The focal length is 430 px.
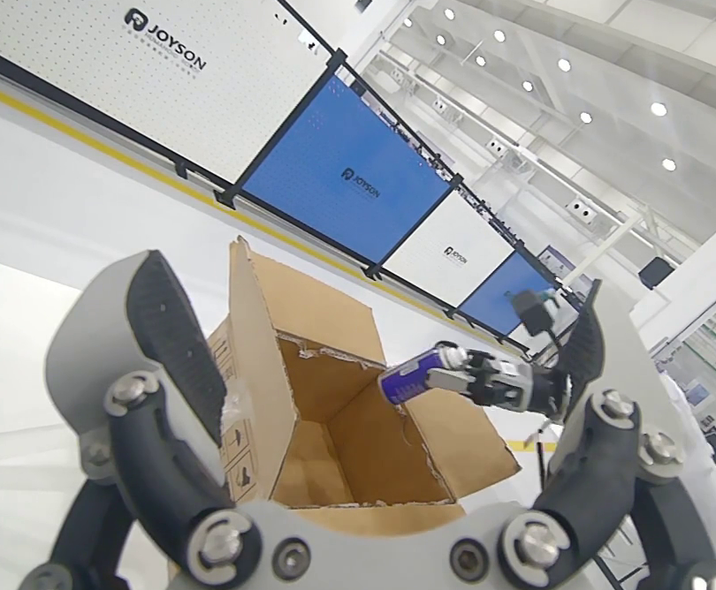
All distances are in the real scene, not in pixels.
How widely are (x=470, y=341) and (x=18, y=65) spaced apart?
4.454m

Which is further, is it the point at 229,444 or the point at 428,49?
the point at 428,49

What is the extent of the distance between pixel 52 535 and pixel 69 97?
236.0 cm

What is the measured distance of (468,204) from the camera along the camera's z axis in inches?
148.19

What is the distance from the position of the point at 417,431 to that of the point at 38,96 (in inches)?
99.33

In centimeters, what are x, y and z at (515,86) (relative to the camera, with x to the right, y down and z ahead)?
(394.3, -521.1, 995.2)

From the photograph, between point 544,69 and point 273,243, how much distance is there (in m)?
9.530

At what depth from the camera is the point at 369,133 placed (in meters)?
2.874

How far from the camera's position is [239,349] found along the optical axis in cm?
46.1

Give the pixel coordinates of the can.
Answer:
(409, 377)

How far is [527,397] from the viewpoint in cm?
48.2

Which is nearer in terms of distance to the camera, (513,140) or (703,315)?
(703,315)

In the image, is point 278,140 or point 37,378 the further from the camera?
point 278,140

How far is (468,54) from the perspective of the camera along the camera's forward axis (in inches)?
399.05

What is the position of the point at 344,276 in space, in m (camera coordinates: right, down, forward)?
(-0.102, -0.157, 3.436)

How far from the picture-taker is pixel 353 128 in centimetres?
278.8

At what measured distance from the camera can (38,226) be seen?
59.78 inches

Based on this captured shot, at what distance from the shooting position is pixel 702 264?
6605 millimetres
